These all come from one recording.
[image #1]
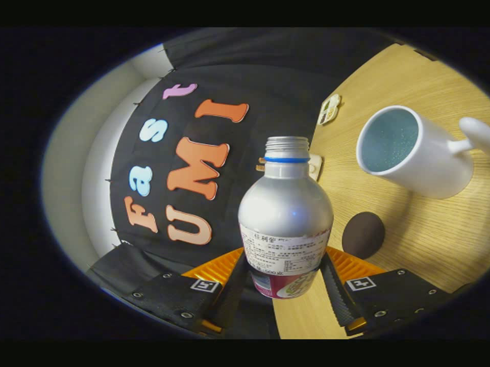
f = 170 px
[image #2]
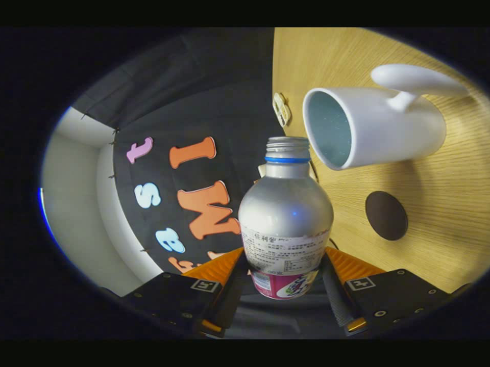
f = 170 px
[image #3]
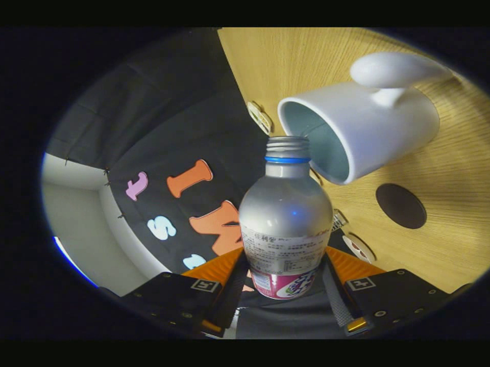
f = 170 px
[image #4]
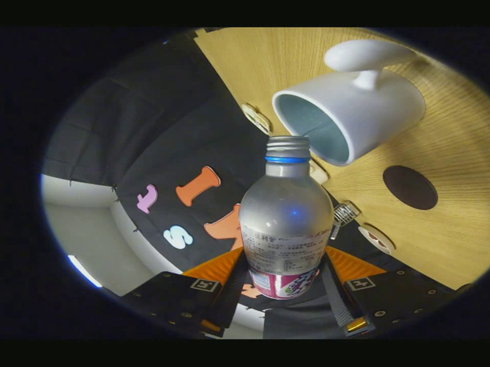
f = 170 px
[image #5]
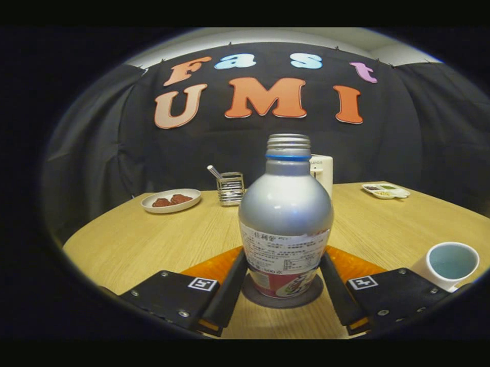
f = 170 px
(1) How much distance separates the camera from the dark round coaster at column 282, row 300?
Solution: 11.6 cm
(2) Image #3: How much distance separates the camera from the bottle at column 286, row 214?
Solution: 8.9 cm
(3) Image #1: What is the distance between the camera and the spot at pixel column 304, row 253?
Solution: 9.2 cm
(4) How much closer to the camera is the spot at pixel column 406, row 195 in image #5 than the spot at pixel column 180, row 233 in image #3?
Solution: 57.7 cm
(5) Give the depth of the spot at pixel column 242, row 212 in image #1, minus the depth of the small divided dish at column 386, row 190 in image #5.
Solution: -31.7 cm
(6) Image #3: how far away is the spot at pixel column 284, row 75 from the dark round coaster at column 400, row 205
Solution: 35.4 cm
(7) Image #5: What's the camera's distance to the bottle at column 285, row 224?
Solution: 8.8 cm
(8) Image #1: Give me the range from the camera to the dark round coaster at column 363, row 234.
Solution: 20.9 cm
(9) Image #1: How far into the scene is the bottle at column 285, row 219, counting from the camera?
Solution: 8.8 cm
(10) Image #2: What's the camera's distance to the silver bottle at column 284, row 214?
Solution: 8.8 cm
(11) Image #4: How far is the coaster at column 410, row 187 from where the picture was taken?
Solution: 16.2 cm
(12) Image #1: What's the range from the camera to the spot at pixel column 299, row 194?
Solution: 9.2 cm
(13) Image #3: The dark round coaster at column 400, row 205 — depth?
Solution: 17.3 cm
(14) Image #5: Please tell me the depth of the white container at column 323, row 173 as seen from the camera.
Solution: 39.6 cm
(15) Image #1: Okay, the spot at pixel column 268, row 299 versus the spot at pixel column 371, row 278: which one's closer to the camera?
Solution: the spot at pixel column 371, row 278
